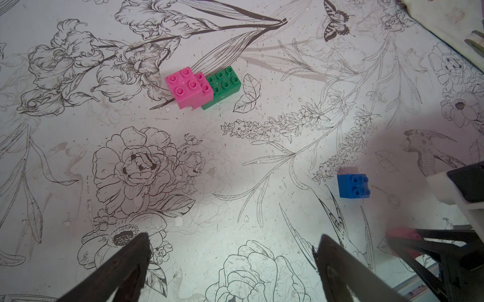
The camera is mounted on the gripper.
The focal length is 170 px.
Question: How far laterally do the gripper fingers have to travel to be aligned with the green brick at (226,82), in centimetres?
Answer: 1.0 centimetres to the left.

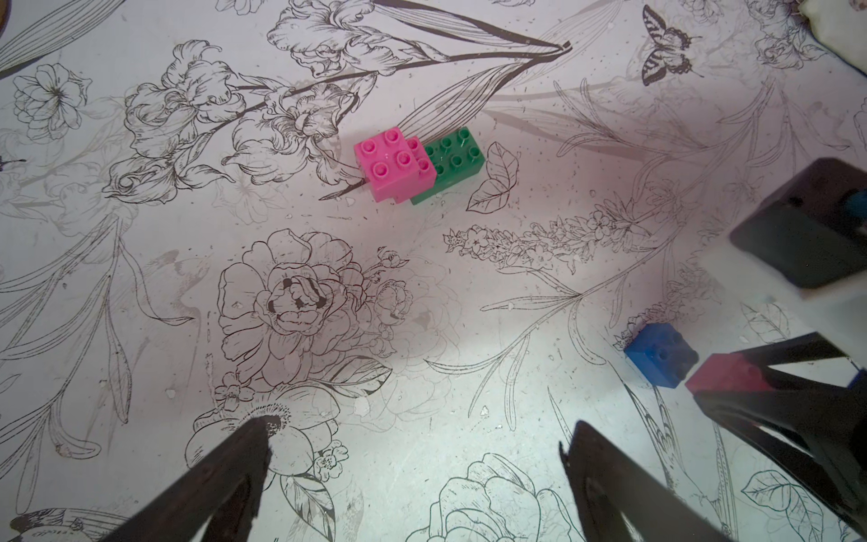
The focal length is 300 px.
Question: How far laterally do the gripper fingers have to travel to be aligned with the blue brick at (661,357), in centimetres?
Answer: 17.3 centimetres to the right.

